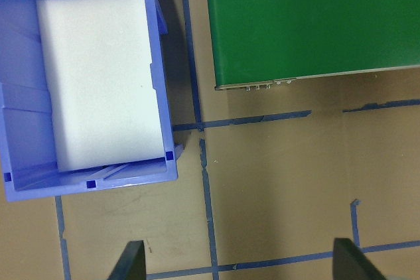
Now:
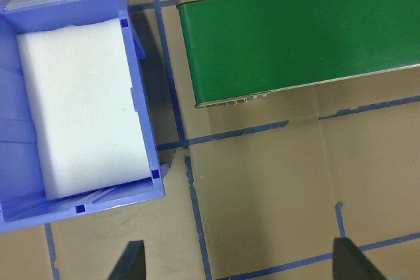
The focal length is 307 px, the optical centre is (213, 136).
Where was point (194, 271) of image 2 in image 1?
[200, 255]
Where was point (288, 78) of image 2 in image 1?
[316, 66]
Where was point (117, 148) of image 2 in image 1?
[131, 125]
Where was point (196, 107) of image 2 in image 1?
[215, 89]
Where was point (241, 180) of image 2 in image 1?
[256, 168]
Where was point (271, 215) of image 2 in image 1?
[283, 207]
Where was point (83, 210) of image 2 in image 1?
[94, 185]
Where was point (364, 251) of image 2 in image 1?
[373, 252]
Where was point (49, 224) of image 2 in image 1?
[59, 197]
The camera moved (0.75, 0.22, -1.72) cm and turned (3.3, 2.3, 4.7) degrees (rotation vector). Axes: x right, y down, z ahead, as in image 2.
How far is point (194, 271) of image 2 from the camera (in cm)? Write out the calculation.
Same point in image 1: (200, 255)
Lens distortion: small
Corrected for the turn = (200, 255) rotated by (-3.3, -2.3, -4.7) degrees = (198, 277)
Shift in y = 277 - 271 = 6 px, too small to triangulate
Depth ≈ 50.6 cm
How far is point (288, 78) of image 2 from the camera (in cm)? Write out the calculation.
Same point in image 1: (316, 66)
Lens distortion: small
Corrected for the turn = (316, 66) rotated by (-3.3, -2.3, -4.7) degrees = (296, 78)
Shift in x = 296 - 288 = 8 px, too small to triangulate
Depth ≈ 45.4 cm
